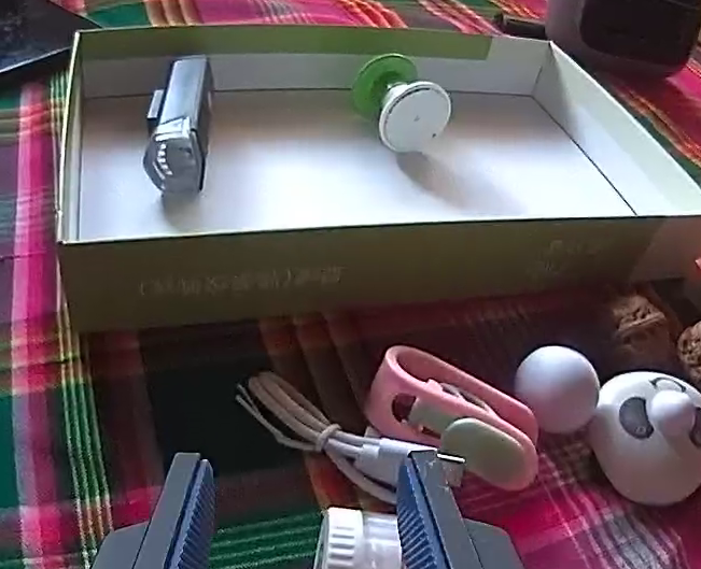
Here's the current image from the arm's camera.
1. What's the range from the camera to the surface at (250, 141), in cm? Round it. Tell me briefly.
About 27 centimetres.
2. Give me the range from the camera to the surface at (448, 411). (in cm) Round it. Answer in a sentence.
Its depth is about 17 centimetres.
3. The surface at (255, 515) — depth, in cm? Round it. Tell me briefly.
16 centimetres or so.
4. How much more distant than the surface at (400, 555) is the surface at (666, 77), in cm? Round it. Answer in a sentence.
It's 30 centimetres deeper.
